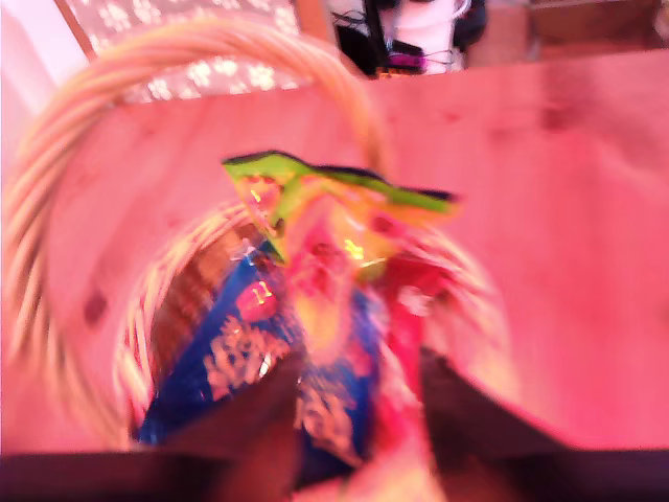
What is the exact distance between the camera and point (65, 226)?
523 millimetres

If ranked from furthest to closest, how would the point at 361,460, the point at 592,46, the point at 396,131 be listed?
the point at 592,46
the point at 396,131
the point at 361,460

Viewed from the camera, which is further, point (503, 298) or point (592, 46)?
point (592, 46)

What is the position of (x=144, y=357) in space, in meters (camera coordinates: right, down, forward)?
(-0.106, 0.054, 0.255)

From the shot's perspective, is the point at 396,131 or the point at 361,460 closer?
the point at 361,460

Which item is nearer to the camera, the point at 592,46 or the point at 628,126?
the point at 628,126

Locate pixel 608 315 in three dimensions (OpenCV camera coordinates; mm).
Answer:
(178, 39, 317)

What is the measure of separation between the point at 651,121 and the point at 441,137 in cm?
17.2

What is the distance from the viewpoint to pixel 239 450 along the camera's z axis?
8.0 centimetres

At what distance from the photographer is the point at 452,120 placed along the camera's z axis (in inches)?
17.95

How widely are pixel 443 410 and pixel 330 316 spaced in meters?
0.115

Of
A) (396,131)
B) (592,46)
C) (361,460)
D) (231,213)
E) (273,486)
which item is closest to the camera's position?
(273,486)

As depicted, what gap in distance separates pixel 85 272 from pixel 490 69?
1.497ft

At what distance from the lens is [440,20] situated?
1104mm

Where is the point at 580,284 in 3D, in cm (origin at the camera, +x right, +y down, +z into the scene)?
(16.7, 2.0, 33.3)

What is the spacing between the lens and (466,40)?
1.326 meters

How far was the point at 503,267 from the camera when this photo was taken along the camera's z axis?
356mm

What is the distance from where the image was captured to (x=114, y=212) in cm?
51.4

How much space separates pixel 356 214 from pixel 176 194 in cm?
35.1

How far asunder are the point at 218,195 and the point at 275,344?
310mm

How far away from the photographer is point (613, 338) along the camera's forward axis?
1.010 ft

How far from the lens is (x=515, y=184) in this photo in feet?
1.297

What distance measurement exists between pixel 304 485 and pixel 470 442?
0.132m
